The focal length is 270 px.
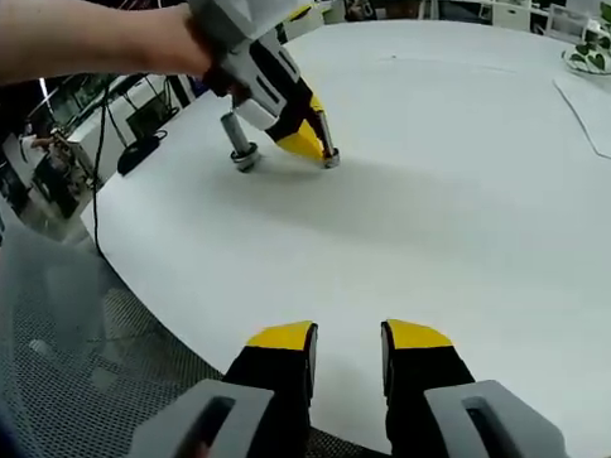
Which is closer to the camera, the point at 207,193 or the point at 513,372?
the point at 513,372

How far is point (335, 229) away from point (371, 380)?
121 mm

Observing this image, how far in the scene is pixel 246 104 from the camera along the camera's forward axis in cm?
17.7

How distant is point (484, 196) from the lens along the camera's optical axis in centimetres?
18.9

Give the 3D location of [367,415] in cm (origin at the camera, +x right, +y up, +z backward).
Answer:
(3.2, -10.8, -12.2)

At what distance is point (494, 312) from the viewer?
0.133 metres

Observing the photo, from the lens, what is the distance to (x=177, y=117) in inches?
22.59

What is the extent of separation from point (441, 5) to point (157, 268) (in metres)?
3.779

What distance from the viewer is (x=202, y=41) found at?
0.141 metres

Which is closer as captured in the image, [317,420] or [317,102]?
[317,420]

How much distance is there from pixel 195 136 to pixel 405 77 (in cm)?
38.9

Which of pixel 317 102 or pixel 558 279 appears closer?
pixel 558 279

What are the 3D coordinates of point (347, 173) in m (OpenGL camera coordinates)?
(0.041, 0.054, -0.255)

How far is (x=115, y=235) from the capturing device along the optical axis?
319 mm

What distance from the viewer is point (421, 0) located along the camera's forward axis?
76.14 inches

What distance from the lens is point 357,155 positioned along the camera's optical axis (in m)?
0.269

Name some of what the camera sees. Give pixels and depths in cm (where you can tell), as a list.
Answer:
- stud (240,141): 29.5 cm
- grey mesh chair (80,334)
- table (484,220): 17.6 cm

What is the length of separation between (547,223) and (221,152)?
1.308 ft
